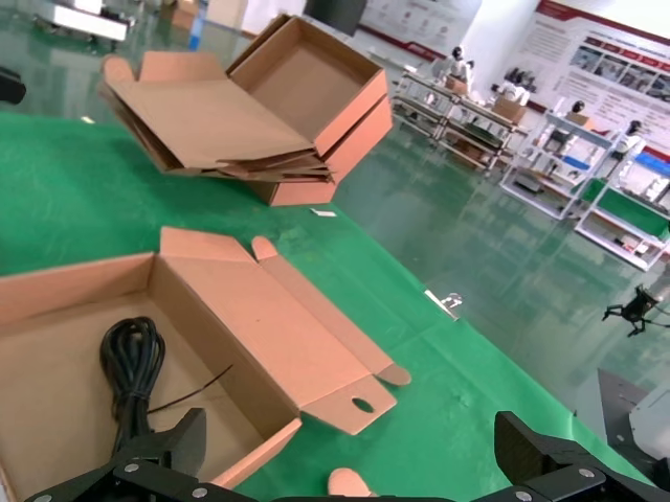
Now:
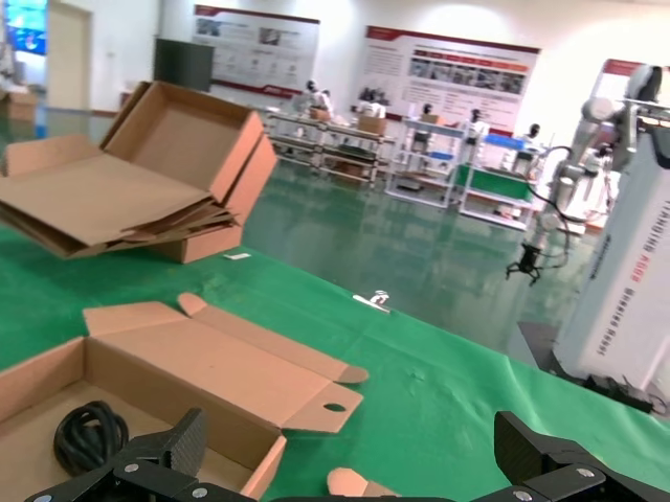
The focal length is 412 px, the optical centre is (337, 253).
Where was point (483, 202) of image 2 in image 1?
[606, 226]
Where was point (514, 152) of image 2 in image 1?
[666, 181]
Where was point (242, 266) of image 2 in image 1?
[324, 224]
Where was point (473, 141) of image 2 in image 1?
[620, 156]
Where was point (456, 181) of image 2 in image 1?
[583, 195]
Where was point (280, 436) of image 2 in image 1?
[296, 418]
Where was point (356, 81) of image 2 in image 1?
[508, 58]
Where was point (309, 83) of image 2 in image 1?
[456, 49]
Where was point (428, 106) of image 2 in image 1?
[580, 104]
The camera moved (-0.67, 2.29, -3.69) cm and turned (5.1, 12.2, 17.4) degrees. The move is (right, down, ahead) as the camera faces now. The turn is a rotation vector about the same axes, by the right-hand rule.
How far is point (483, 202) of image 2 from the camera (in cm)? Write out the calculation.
Match in image 1: (606, 226)
Lens distortion: small
With the camera's turn undone = (606, 226) rotated by (-5.1, -12.2, -17.4) degrees = (482, 205)
Shift in y = 205 - 202 = 3 px, too small to triangulate
Depth: about 499.3 cm
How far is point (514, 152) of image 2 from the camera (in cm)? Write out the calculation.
Match in image 1: (666, 181)
Lens distortion: small
With the camera's turn undone = (666, 181) rotated by (-5.1, -12.2, -17.4) degrees = (513, 155)
Shift in y = 155 - 152 = 3 px, too small to triangulate
Depth: about 462.2 cm
